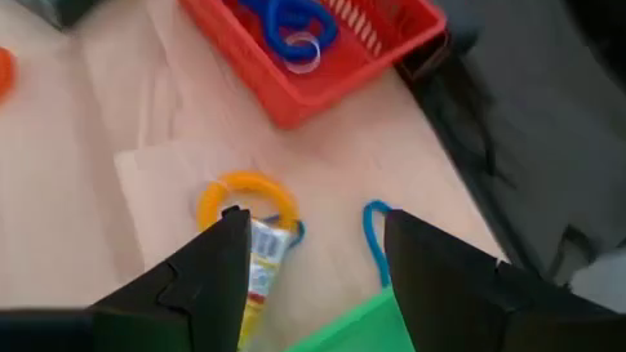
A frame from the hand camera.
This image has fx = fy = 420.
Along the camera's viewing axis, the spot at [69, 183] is 21 centimetres out.
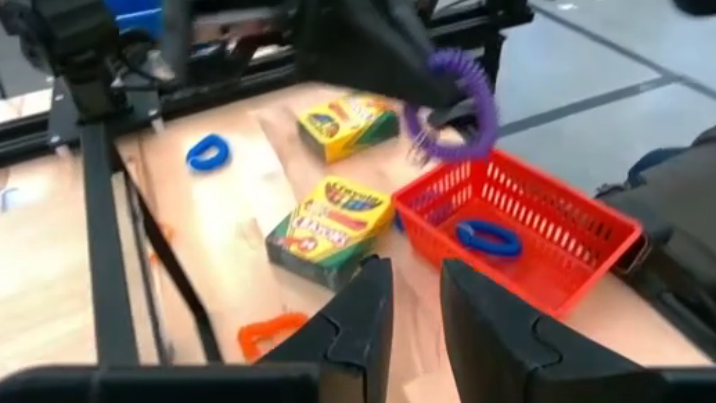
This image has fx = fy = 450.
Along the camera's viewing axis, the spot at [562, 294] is 34 centimetres out.
